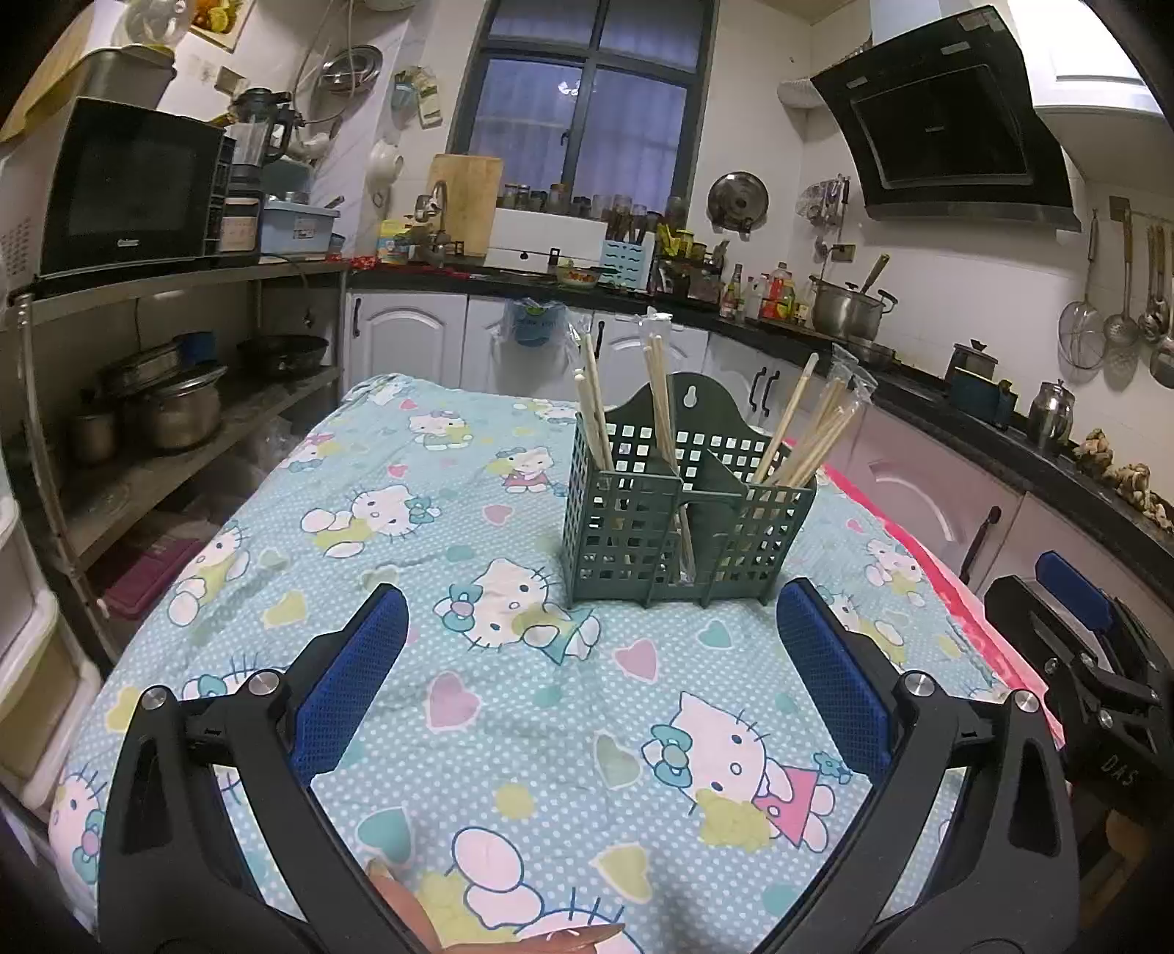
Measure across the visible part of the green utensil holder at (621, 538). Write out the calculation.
Actual size ≈ 17.4 cm
Edges: (687, 600), (691, 373)
Apparent size = √((691 − 687)² + (600 − 373)²) = 227 px
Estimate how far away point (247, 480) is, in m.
0.90
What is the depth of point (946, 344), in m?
0.99
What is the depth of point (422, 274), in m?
1.28
